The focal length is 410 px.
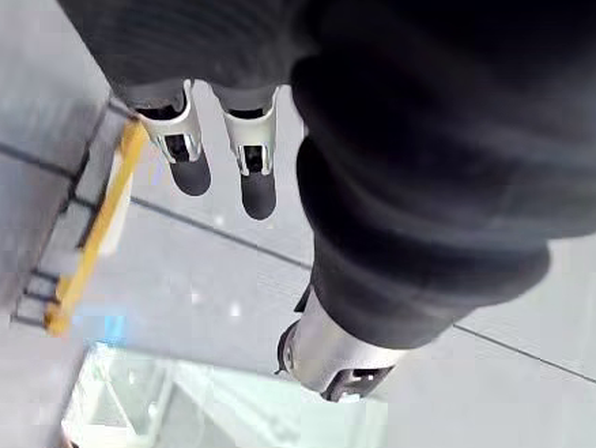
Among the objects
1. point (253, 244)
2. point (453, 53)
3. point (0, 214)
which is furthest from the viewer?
point (253, 244)

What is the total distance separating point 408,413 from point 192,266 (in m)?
0.559

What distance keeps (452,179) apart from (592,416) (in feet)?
5.284

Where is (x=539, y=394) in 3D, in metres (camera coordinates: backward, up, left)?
(-1.076, -0.472, -0.671)

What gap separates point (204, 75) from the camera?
96mm

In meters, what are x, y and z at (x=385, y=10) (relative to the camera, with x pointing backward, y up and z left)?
(-0.056, 0.027, -0.011)

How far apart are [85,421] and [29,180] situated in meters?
0.312

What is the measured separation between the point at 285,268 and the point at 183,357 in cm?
21.9

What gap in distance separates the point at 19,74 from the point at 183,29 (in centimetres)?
54.8

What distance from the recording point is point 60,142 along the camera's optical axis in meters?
0.534

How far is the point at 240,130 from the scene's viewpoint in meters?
0.151

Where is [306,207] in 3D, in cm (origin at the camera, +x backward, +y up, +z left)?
(-9.1, 0.3, -0.2)

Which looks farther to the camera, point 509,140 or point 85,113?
point 85,113

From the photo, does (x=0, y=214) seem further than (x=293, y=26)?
Yes

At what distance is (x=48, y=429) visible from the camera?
496 millimetres

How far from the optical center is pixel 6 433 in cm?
47.3

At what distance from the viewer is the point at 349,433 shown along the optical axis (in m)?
0.810

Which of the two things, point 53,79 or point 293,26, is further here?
point 53,79

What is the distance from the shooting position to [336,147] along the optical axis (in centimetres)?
7.2

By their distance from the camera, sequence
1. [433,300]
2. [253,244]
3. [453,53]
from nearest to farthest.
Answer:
[453,53], [433,300], [253,244]

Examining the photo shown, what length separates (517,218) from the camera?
0.067 meters

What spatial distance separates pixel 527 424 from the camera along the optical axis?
1047 mm

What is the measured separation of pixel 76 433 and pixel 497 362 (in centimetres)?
91.6
